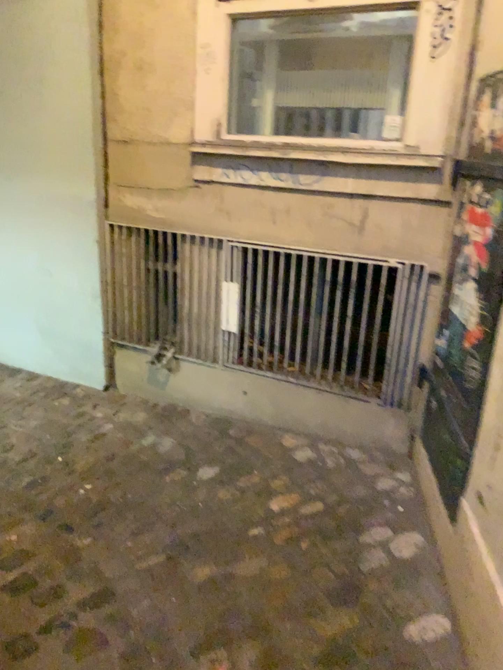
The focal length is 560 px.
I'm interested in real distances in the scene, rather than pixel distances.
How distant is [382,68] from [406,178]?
17.8 inches

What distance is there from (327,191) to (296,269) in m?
0.56

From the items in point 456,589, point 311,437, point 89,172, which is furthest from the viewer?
point 89,172

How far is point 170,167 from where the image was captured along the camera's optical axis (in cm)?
247

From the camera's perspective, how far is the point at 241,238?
2389mm

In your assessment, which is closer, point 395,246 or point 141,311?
point 395,246

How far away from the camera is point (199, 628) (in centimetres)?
152

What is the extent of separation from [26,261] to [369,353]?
77.1 inches

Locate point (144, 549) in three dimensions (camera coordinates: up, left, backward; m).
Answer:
(-0.72, 0.35, -1.82)

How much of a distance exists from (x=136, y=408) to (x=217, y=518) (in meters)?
0.97

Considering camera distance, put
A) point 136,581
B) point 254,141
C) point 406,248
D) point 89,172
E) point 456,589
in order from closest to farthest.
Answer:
point 456,589, point 136,581, point 406,248, point 254,141, point 89,172

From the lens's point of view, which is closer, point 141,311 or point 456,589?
point 456,589

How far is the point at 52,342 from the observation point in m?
3.13

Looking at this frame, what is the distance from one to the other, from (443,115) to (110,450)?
1851 mm

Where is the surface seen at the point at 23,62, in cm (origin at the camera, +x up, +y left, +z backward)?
(128, 110, -270)

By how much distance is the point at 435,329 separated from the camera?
1.95 metres

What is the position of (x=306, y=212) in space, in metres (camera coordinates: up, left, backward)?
(0.46, -0.22, -2.22)

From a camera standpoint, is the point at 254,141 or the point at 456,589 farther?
the point at 254,141

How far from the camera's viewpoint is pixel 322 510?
1.98 metres

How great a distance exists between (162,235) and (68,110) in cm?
74

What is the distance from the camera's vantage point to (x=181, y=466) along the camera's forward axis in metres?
2.28

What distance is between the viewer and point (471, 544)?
1334 mm

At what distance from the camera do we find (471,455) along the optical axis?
4.66 feet
